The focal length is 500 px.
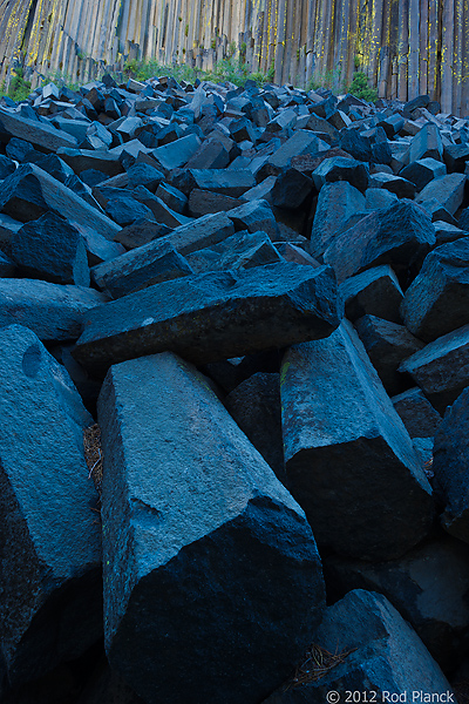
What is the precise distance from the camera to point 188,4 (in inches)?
576

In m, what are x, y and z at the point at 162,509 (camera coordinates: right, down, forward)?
(-0.20, 0.45, 1.42)

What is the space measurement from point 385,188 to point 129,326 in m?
3.75

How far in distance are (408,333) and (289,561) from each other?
1.95 metres

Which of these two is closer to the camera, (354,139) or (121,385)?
(121,385)

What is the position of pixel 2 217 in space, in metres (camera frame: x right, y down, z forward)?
(-1.63, -0.94, 3.51)

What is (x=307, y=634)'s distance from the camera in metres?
1.41

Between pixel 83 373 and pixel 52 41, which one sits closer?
pixel 83 373

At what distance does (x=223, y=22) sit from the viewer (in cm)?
1415

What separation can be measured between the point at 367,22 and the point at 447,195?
8905 mm

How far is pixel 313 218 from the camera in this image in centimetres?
478

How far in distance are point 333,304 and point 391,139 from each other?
6.70 meters

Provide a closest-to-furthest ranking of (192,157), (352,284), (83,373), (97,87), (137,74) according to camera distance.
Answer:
(83,373) < (352,284) < (192,157) < (97,87) < (137,74)

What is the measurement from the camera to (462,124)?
941cm

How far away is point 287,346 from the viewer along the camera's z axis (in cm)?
227

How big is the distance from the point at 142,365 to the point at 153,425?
444 mm

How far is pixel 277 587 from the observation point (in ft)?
4.47

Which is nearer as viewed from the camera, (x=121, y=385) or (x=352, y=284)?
(x=121, y=385)

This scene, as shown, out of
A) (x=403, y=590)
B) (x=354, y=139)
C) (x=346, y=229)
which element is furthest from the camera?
(x=354, y=139)

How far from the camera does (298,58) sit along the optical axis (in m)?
12.4

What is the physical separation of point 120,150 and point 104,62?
9302 mm

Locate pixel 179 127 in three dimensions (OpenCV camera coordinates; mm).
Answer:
(-826, -3402, 7586)

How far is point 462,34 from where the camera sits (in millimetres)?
10539
